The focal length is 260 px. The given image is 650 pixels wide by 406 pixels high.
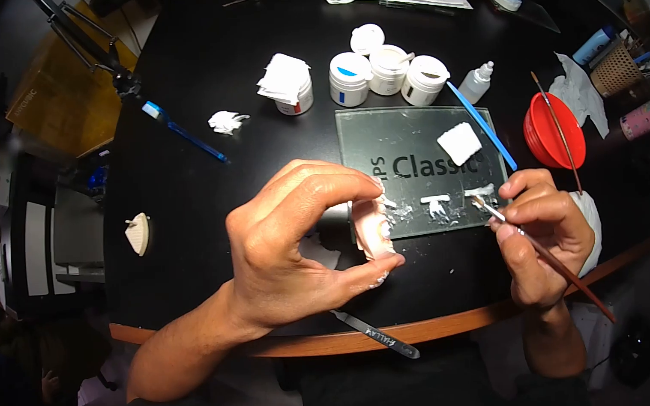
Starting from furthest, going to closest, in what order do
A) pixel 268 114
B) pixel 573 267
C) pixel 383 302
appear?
pixel 268 114, pixel 383 302, pixel 573 267

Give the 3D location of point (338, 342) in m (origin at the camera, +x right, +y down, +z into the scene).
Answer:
(0.012, 0.143, 0.244)

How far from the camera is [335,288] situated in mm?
168

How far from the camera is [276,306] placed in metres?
0.158

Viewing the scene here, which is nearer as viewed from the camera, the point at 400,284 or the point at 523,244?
the point at 523,244

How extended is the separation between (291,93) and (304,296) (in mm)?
188

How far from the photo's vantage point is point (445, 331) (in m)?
0.239

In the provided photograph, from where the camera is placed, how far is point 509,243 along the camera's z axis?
0.486ft

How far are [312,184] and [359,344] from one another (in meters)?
0.195

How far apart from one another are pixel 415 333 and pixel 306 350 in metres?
0.117

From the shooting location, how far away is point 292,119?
300 mm

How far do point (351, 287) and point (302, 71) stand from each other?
21.1 centimetres

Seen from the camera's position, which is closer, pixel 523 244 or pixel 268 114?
pixel 523 244

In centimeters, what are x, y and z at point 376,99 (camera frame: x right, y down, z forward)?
(6.2, -12.9, 30.7)

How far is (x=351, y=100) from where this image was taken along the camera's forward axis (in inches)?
10.97

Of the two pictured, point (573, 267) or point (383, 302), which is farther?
point (383, 302)

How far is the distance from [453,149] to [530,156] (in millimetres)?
137

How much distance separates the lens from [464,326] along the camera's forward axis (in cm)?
23.6

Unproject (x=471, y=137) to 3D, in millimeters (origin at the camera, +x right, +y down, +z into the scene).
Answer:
(169, -79, 266)

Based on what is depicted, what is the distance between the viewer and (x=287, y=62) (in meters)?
0.246

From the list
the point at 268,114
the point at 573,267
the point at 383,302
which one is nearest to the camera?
the point at 573,267

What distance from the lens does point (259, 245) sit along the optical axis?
0.133 meters

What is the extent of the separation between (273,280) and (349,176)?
0.073 metres
